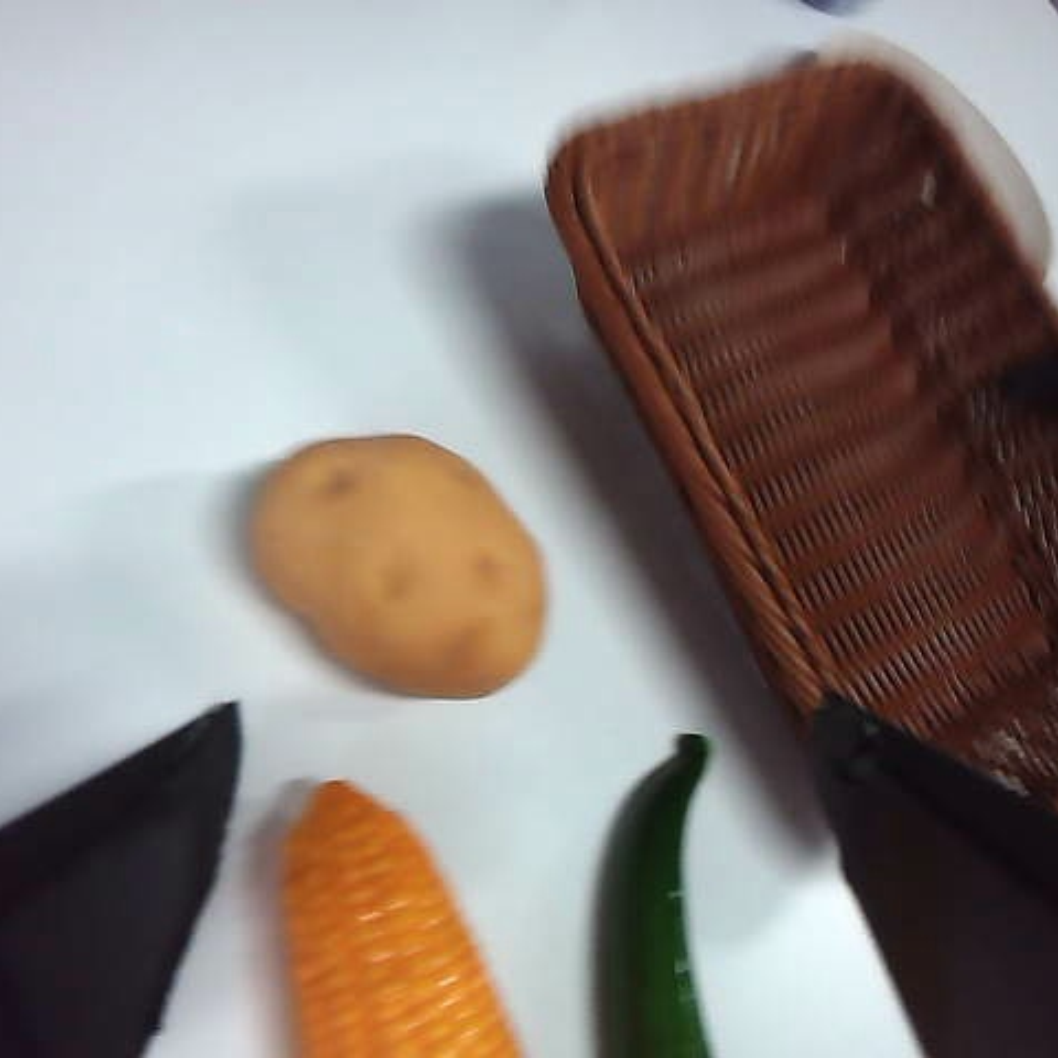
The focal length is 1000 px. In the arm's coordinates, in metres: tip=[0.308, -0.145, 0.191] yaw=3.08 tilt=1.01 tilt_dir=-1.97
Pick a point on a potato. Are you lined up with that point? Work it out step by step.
Potato: pixel (400, 565)
Spot straight below the gripper: (226, 954)
Gap right in the picture ~ 0.017 m
Gap up in the picture ~ 0.086 m
Picture right, in the arm's axes = (cos(yaw), sin(yaw)) = (cos(3.08), sin(3.08)) = (-0.998, 0.062)
Picture up, in the arm's axes = (-sin(yaw), cos(yaw)) = (-0.062, -0.998)
Move = gap right * picture right + gap up * picture up = 0.017 * (-0.998, 0.062) + 0.086 * (-0.062, -0.998) = (-0.022, -0.085) m
New position = tip + move = (0.308, -0.145) + (-0.022, -0.085) = (0.286, -0.230) m
Length of the move = sqrt((-0.022)**2 + (-0.085)**2) = 0.088 m
Lined up (within 0.02 m)? 0.088 >= 0.02, so no
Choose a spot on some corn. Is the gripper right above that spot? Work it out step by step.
Corn: pixel (386, 937)
Spot straight below the gripper: (226, 954)
Gap right in the picture ~ 0.024 m
Gap up in the picture ~ -0.004 m
Picture right, in the arm's axes = (cos(yaw), sin(yaw)) = (cos(3.08), sin(3.08)) = (-0.998, 0.062)
Picture up, in the arm's axes = (-sin(yaw), cos(yaw)) = (-0.062, -0.998)
Move = gap right * picture right + gap up * picture up = 0.024 * (-0.998, 0.062) + (-0.004) * (-0.062, -0.998) = (-0.024, 0.005) m
New position = tip + move = (0.308, -0.145) + (-0.024, 0.005) = (0.284, -0.140) m
Length of the move = sqrt((-0.024)**2 + 0.005**2) = 0.025 m
Lined up (within 0.02 m)? 0.025 >= 0.02, so no
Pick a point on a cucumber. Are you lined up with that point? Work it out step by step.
Cucumber: pixel (651, 929)
Spot straight below the gripper: (226, 954)
Gap right in the picture ~ 0.110 m
Gap up in the picture ~ 0.009 m
Picture right, in the arm's axes = (cos(yaw), sin(yaw)) = (cos(3.08), sin(3.08)) = (-0.998, 0.062)
Picture up, in the arm's axes = (-sin(yaw), cos(yaw)) = (-0.062, -0.998)
Move = gap right * picture right + gap up * picture up = 0.110 * (-0.998, 0.062) + 0.009 * (-0.062, -0.998) = (-0.110, -0.002) m
New position = tip + move = (0.308, -0.145) + (-0.110, -0.002) = (0.198, -0.147) m
Length of the move = sqrt((-0.110)**2 + (-0.002)**2) = 0.110 m
Lined up (within 0.02 m)? 0.110 >= 0.02, so no
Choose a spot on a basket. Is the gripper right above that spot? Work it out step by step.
Basket: pixel (889, 422)
Spot straight below the gripper: (226, 954)
Gap right in the picture ~ 0.227 m
Gap up in the picture ~ 0.213 m
Picture right, in the arm's axes = (cos(yaw), sin(yaw)) = (cos(3.08), sin(3.08)) = (-0.998, 0.062)
Picture up, in the arm's axes = (-sin(yaw), cos(yaw)) = (-0.062, -0.998)
Move = gap right * picture right + gap up * picture up = 0.227 * (-0.998, 0.062) + 0.213 * (-0.062, -0.998) = (-0.240, -0.198) m
New position = tip + move = (0.308, -0.145) + (-0.240, -0.198) = (0.068, -0.343) m
Length of the move = sqrt((-0.240)**2 + (-0.198)**2) = 0.311 m
Lined up (within 0.02 m)? 0.311 >= 0.02, so no
